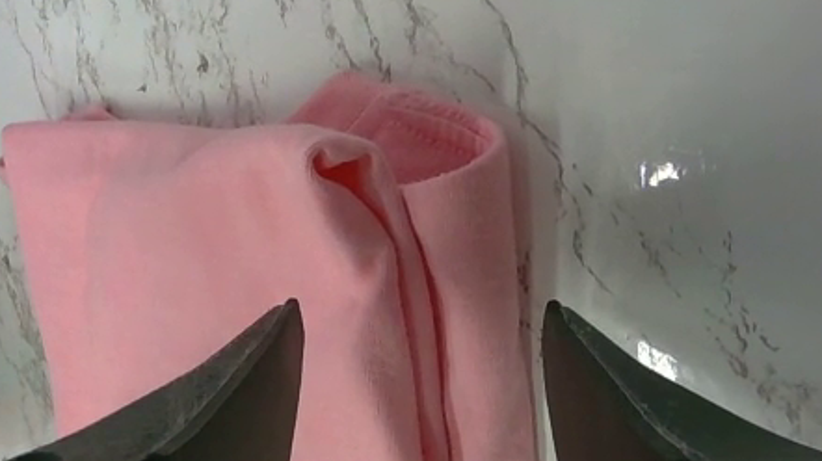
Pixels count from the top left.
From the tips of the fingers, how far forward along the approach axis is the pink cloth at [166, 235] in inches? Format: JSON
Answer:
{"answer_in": 2.2}
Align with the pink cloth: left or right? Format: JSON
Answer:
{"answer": "left"}
